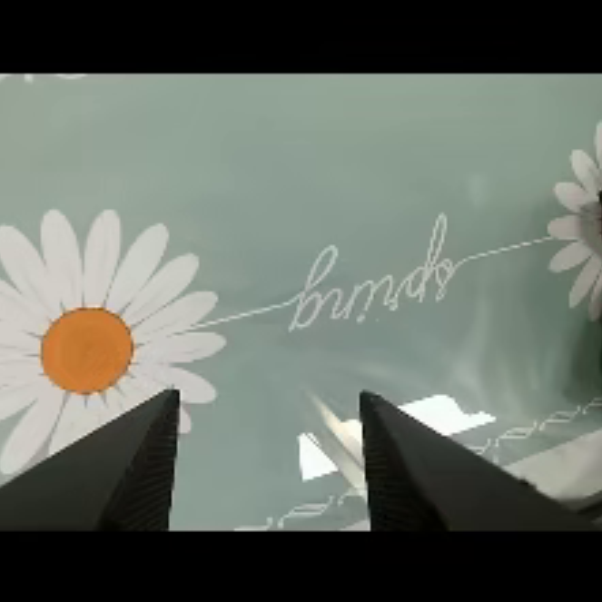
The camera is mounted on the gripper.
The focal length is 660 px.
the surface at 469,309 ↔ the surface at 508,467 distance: 107 millimetres.
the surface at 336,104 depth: 299 millimetres.
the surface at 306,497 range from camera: 335 millimetres.
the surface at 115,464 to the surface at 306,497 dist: 266 millimetres.
